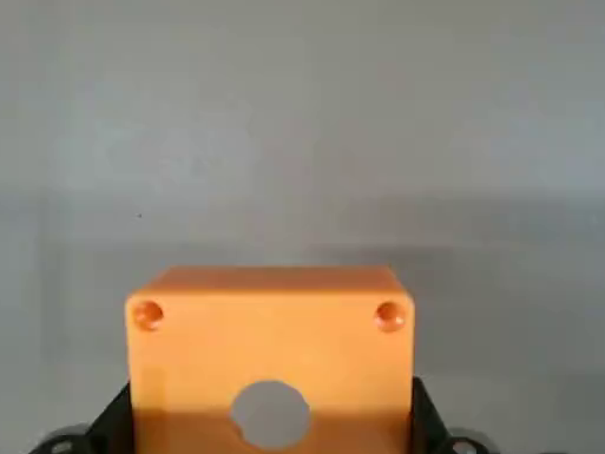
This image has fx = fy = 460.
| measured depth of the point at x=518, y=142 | 0.275 m |
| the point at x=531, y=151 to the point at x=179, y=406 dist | 0.249 m |
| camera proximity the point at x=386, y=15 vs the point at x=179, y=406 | the point at x=179, y=406 |
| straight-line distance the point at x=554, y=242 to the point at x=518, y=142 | 0.066 m |
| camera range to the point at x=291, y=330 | 0.119 m |
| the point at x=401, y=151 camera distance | 0.281 m |
